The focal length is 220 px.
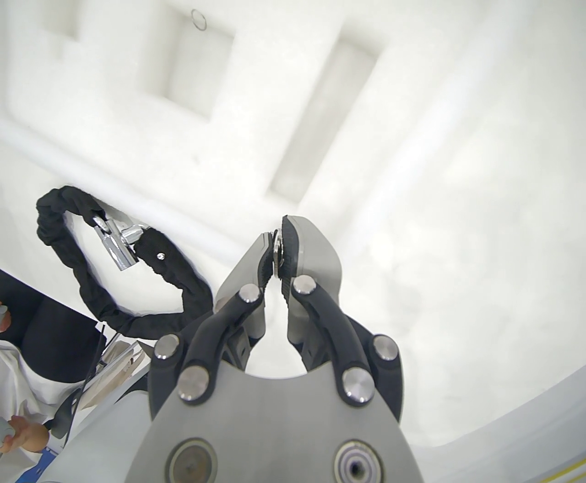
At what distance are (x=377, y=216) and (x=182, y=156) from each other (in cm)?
14.1

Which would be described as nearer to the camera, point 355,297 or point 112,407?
point 355,297

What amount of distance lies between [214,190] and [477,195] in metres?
0.190

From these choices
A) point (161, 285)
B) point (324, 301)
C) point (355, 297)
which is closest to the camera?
point (324, 301)

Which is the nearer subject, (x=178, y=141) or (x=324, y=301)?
(x=324, y=301)

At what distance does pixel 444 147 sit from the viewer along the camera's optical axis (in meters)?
0.142

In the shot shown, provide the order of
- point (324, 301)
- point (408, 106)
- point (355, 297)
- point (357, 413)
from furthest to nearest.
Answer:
point (355, 297) → point (408, 106) → point (324, 301) → point (357, 413)

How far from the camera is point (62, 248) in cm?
24.5

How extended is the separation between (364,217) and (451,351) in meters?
0.205

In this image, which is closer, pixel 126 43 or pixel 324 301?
pixel 324 301

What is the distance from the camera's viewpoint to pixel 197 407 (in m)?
0.054

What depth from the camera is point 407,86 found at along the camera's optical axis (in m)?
0.106

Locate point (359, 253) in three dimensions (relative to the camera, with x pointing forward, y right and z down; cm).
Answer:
(18.9, 6.5, 1.8)

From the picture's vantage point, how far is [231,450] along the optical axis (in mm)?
46

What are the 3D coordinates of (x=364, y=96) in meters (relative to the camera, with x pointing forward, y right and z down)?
(0.114, 0.043, -0.073)

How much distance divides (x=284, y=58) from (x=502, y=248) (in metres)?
0.212

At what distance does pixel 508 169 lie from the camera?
139mm

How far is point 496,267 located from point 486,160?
0.096 meters

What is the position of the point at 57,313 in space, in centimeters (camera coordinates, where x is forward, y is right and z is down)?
(54.4, -60.1, 21.6)

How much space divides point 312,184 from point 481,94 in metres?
0.120

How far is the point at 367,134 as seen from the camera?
0.396 ft

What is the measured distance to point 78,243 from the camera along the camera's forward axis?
0.257 metres

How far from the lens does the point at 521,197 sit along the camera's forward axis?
145mm
